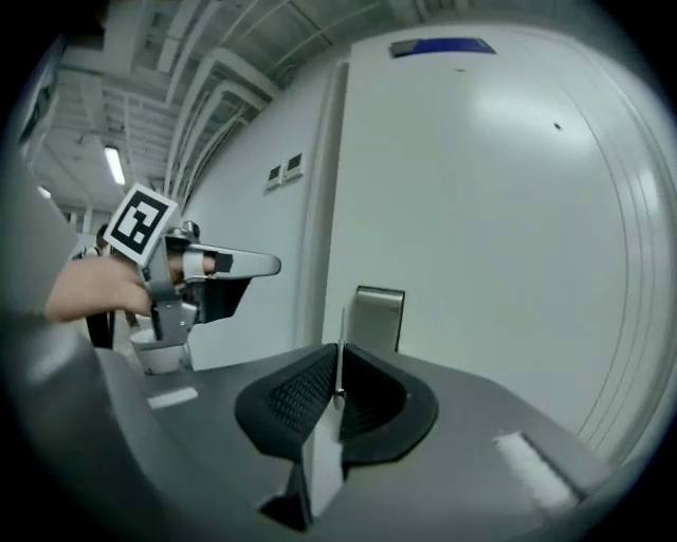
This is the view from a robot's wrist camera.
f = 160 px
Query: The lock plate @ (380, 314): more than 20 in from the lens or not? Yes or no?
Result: no
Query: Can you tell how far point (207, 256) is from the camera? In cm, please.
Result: It's about 12.3 cm away.
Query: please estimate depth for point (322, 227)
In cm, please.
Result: Roughly 35.1 cm from the viewpoint.
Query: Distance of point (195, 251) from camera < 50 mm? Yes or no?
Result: no
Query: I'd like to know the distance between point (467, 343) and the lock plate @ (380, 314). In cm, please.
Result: Around 12.3 cm, point to point.
